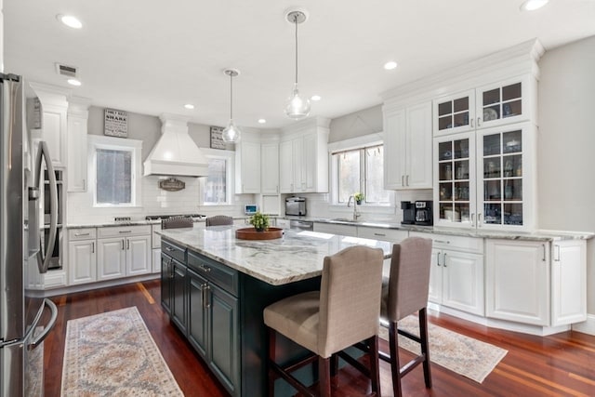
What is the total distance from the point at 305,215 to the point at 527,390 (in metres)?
4.12

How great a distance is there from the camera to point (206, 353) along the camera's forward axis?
213 centimetres

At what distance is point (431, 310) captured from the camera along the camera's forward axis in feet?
11.1

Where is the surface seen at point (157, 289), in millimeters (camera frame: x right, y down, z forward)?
(-1948, 1269, 4168)

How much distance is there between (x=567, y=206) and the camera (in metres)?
2.83

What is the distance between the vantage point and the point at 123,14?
2312mm

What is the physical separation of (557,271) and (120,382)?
363 cm

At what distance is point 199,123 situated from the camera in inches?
222

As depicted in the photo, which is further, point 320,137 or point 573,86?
point 320,137

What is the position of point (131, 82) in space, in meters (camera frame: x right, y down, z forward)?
(-2.01, -1.41, 3.63)

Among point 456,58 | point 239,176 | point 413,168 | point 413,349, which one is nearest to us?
point 413,349

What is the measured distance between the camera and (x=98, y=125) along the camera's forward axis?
4668 mm

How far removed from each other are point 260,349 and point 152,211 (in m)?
4.14

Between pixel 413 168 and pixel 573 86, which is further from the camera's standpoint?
pixel 413 168

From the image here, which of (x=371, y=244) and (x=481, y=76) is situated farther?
(x=481, y=76)

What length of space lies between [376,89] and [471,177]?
164 cm

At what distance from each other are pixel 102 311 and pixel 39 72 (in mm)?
2757

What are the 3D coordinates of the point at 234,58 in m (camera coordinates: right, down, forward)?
(-0.64, -1.43, 3.05)

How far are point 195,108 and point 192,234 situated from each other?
102 inches

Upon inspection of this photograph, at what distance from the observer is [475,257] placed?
2.97 meters

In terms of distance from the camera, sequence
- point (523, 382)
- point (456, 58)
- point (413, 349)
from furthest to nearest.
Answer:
point (456, 58), point (413, 349), point (523, 382)

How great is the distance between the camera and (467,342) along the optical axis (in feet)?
8.56

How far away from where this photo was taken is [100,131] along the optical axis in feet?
15.4
